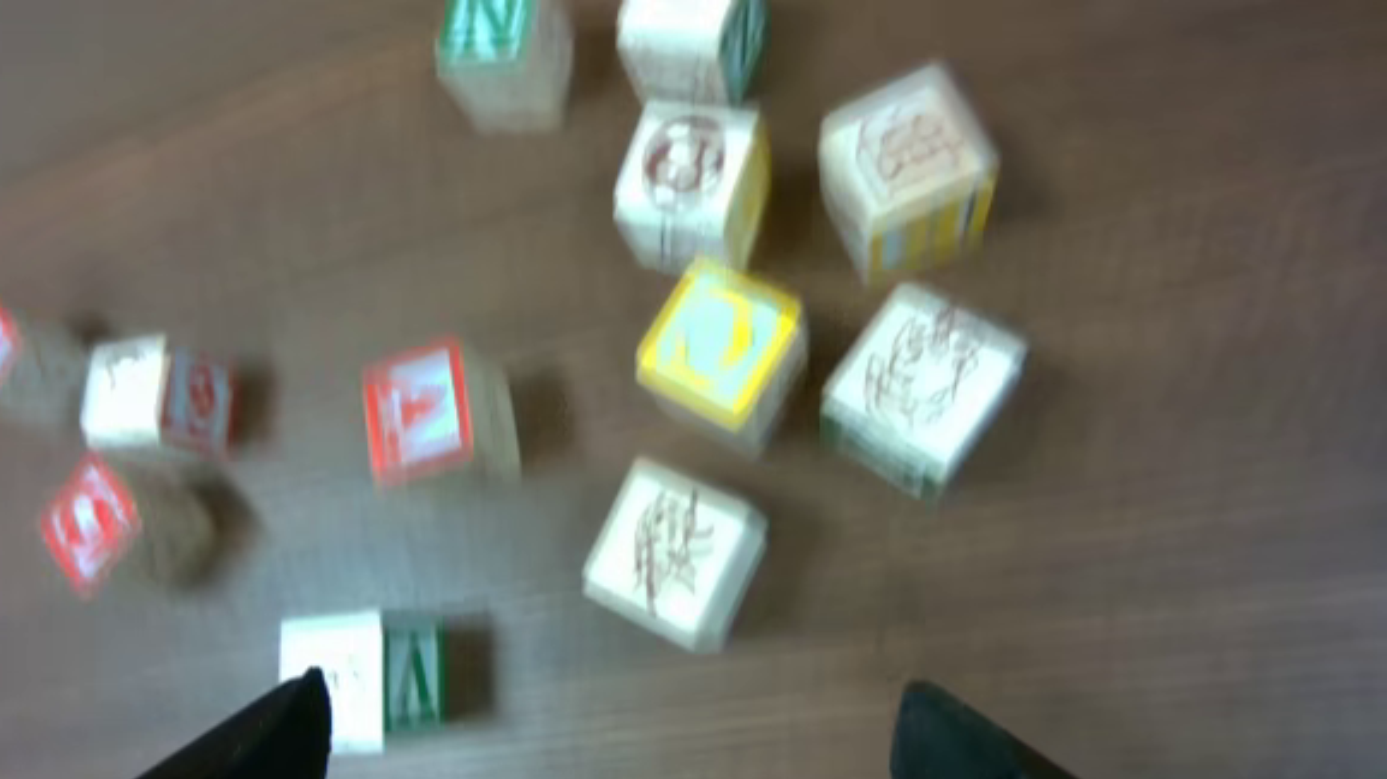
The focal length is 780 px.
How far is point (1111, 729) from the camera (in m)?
0.16
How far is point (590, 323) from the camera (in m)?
0.23
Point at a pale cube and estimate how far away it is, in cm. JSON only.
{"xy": [683, 537], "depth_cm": 17.4}
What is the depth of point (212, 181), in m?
0.30
